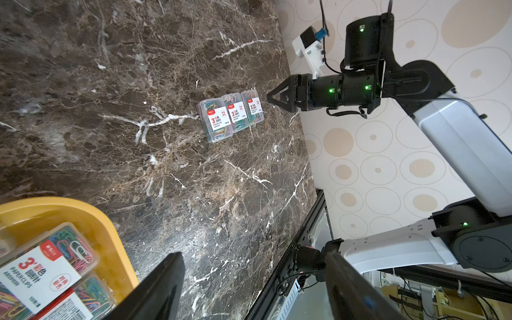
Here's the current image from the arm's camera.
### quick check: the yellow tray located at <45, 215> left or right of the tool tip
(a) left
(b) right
a

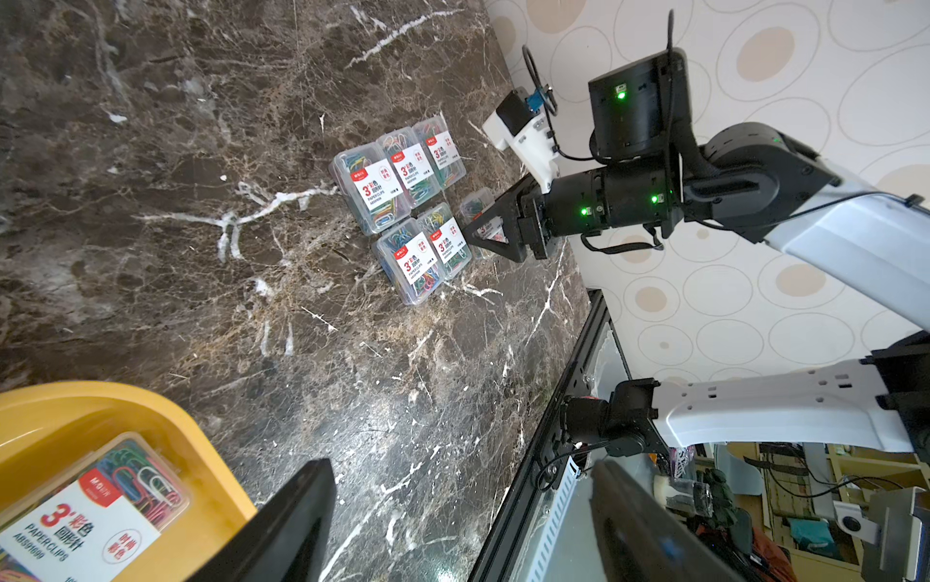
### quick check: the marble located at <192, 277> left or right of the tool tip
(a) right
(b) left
b

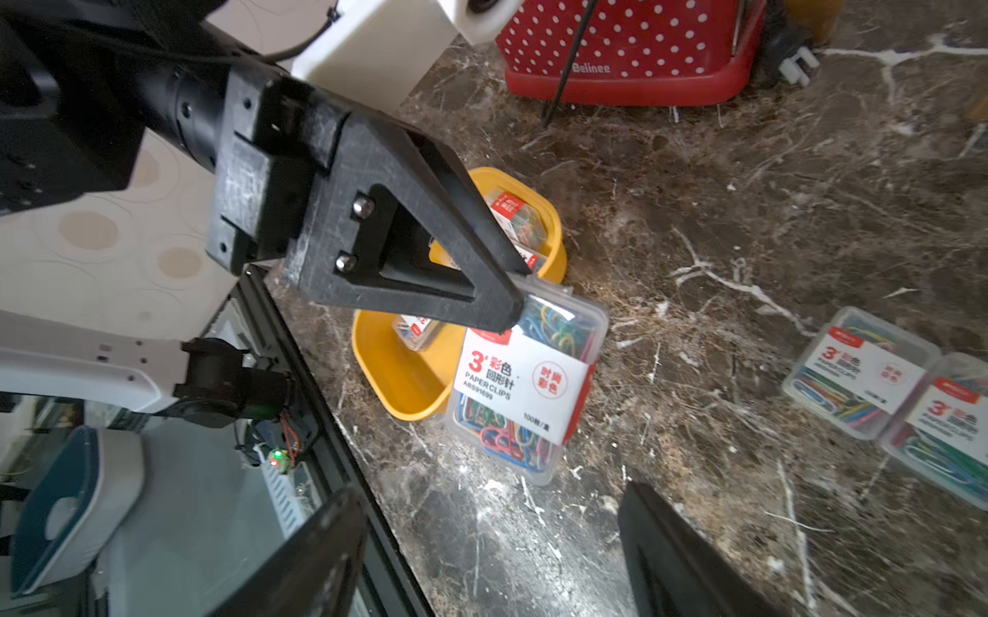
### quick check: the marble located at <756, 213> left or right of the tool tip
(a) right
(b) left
a

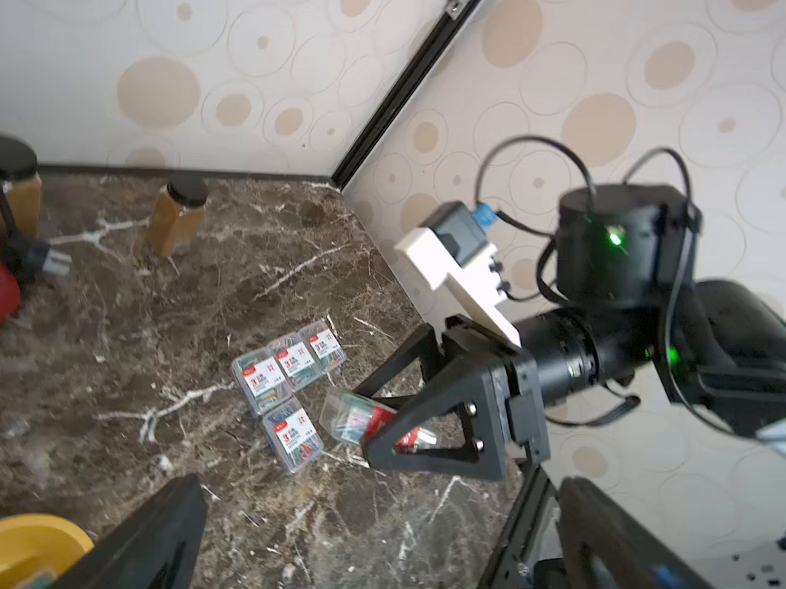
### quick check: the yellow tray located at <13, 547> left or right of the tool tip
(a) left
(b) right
a

